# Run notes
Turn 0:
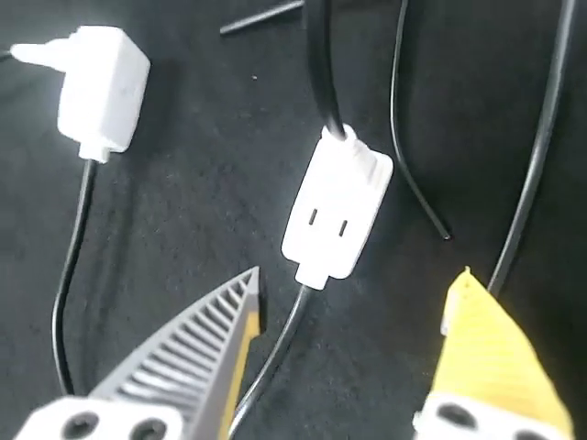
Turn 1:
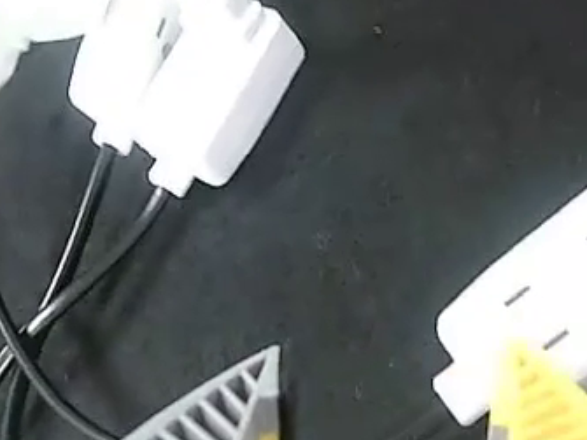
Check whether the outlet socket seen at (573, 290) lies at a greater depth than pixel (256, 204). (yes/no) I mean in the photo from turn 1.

no

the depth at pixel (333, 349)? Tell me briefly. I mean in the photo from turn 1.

Pixel (333, 349) has a depth from the camera of 20.0 cm.

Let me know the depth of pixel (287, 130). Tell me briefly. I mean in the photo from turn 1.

The camera is separated from pixel (287, 130) by 22.8 cm.

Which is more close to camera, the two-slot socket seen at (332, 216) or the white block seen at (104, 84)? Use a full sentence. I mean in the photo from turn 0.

Of the two-slot socket seen at (332, 216) and the white block seen at (104, 84), the one in front from the camera's view is the two-slot socket.

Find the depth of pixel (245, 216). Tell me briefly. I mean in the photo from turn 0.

Along the camera's viewing axis, pixel (245, 216) is 18.4 cm out.

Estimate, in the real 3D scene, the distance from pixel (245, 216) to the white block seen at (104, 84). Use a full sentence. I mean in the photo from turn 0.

The vector from pixel (245, 216) to the white block seen at (104, 84) has a length of 8.3 cm.

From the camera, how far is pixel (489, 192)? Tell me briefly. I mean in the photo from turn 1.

The picture puts pixel (489, 192) at a depth of 19.9 cm.

